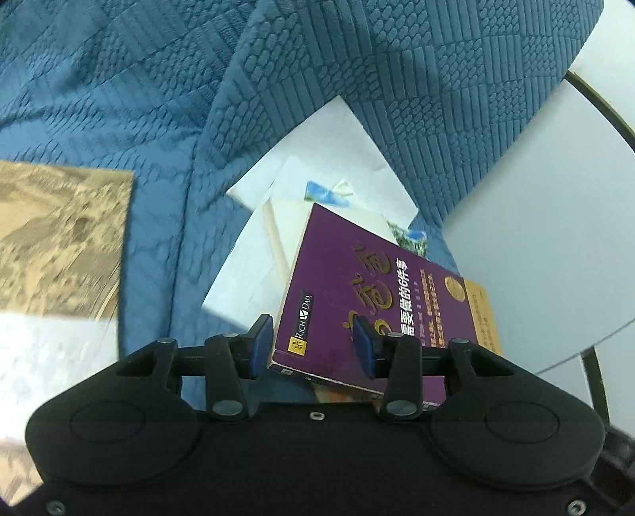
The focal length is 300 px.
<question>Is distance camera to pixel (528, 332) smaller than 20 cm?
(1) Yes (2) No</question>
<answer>(2) No</answer>
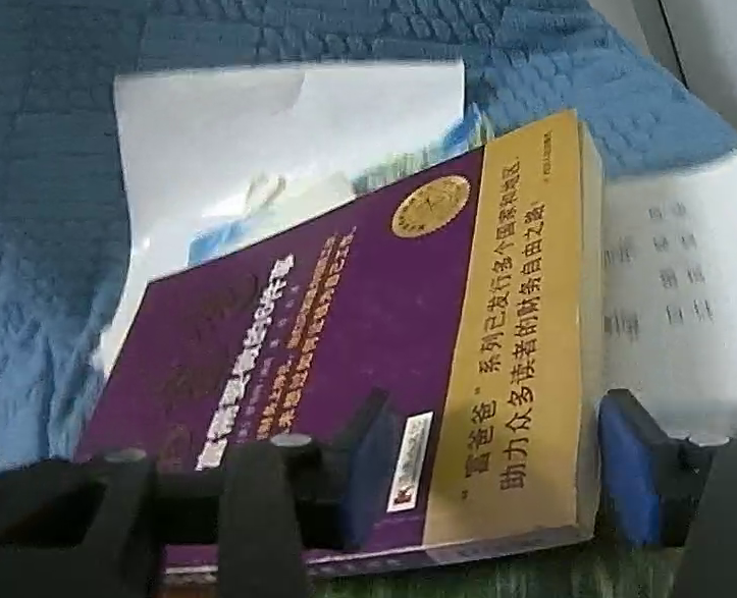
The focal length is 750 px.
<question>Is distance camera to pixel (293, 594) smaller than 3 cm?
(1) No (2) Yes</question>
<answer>(1) No</answer>
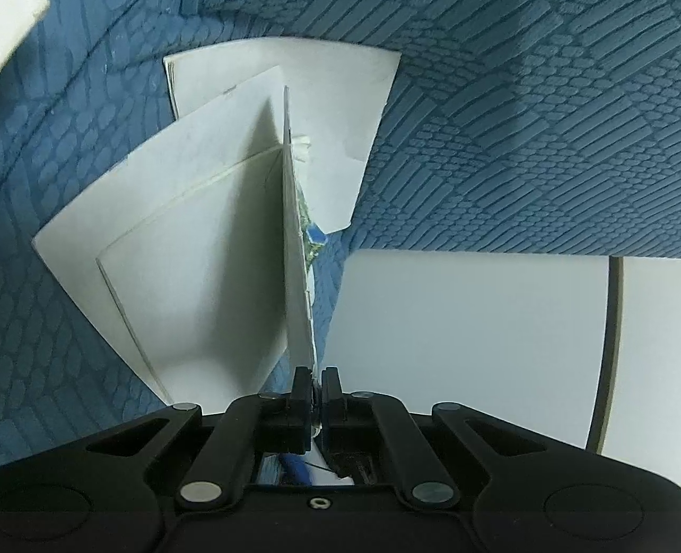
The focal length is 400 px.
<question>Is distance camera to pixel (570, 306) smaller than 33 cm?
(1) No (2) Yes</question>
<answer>(1) No</answer>
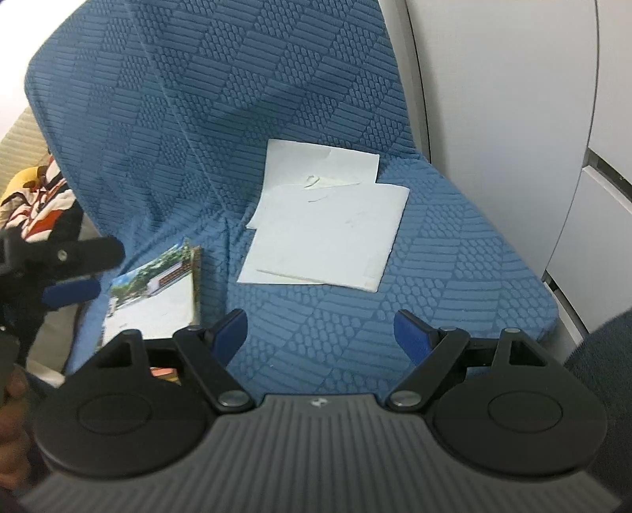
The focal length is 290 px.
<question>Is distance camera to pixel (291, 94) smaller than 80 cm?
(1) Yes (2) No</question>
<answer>(1) Yes</answer>
